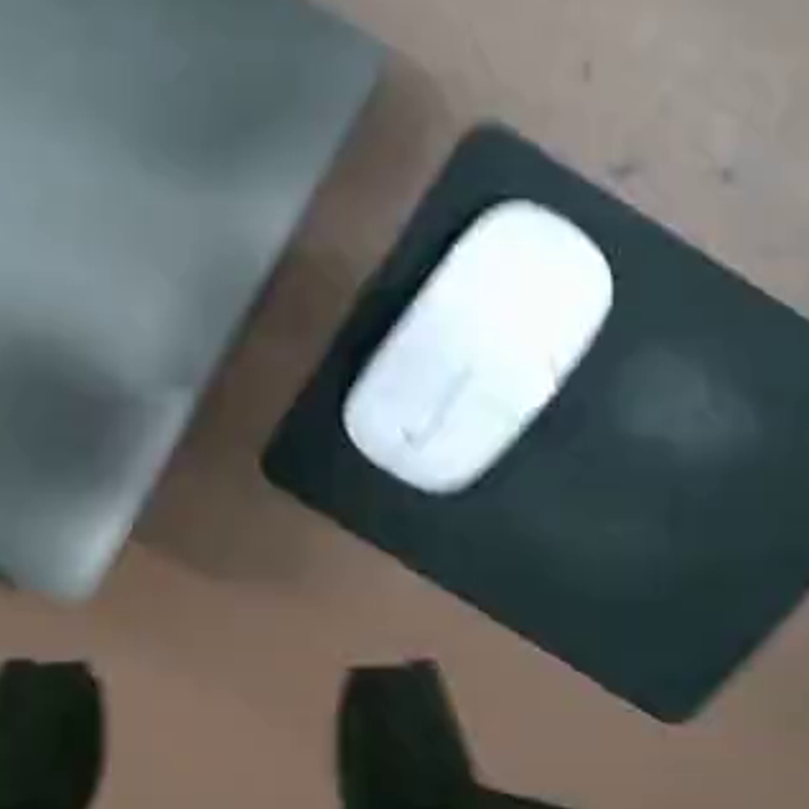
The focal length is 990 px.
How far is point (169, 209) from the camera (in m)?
0.312
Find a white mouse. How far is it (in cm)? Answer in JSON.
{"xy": [510, 311], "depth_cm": 33.6}
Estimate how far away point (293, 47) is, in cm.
31.4
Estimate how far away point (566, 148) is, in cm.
33.8
